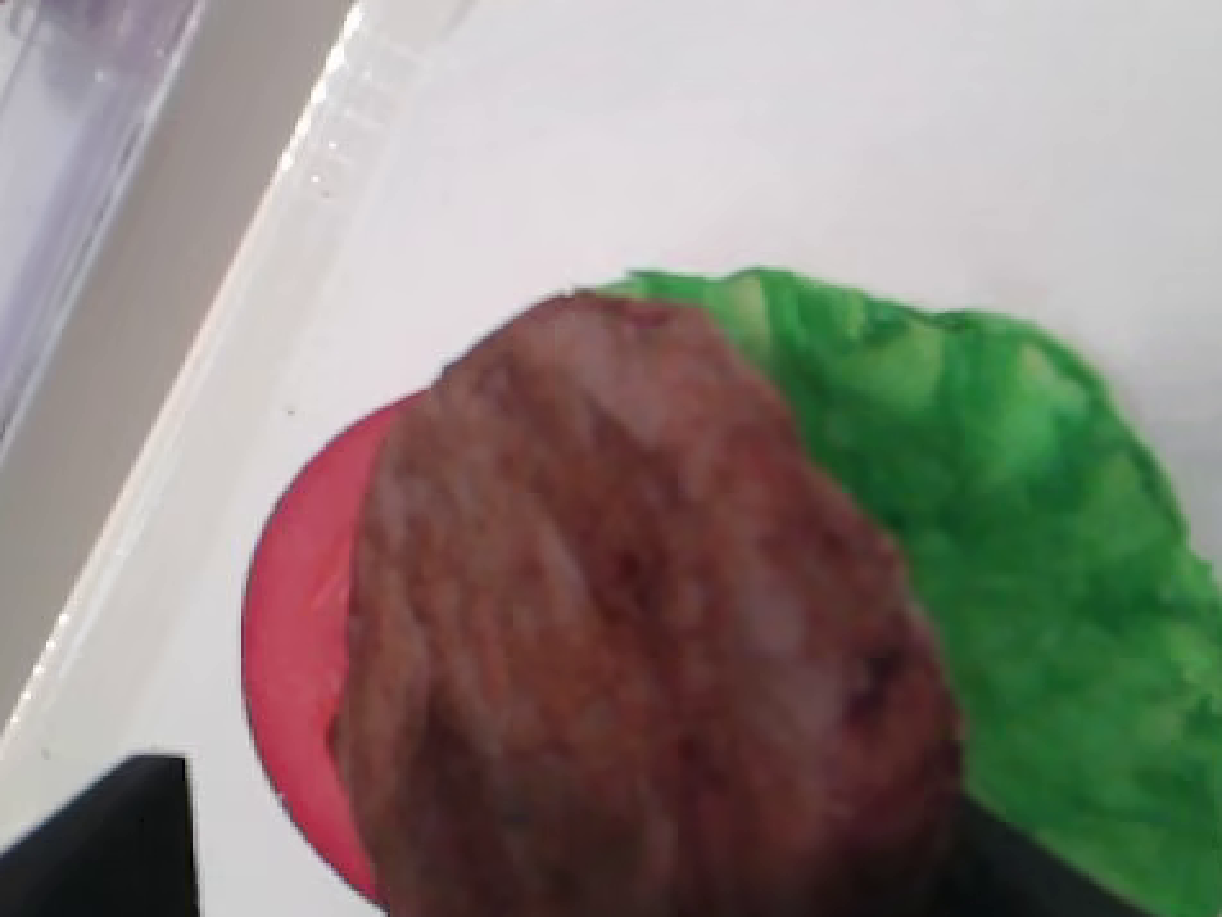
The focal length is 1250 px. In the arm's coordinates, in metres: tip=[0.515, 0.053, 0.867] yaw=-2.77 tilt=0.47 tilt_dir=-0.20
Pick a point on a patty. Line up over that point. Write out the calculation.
Patty: at (655, 774)
Where the gripper would land: (516, 834)
Gap right in the picture ≈ 0.019 m
Gap up in the picture ≈ 0.014 m
Picture right, in the arm's axes = (cos(yaw), sin(yaw)) = (cos(-2.77), sin(-2.77)) = (-0.932, -0.363)
Picture up, in the arm's axes = (-sin(yaw), cos(yaw)) = (0.363, -0.932)
Move = gap right · picture right + gap up · picture up = 0.019 · (-0.932, -0.363) + 0.014 · (0.363, -0.932) = (-0.013, -0.020) m
Goal = tip + move = (0.515, 0.053) + (-0.013, -0.020) = (0.502, 0.033) m
Distance to move = √((-0.013)² + (-0.020)²) = 0.024 m
Lined up already (within 0.02 m)? 0.024 ≥ 0.02, so no
